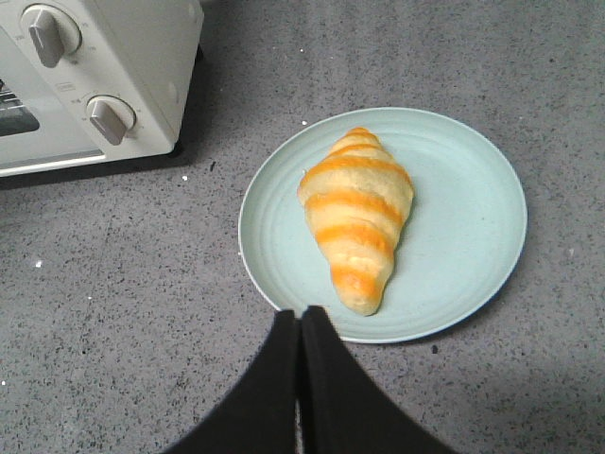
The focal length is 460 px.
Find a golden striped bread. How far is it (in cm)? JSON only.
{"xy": [355, 196], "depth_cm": 31.4}
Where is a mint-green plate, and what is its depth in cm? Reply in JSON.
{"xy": [463, 238], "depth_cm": 32.8}
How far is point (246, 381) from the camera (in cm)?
8.1
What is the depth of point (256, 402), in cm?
7.4
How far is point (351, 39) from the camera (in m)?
0.498
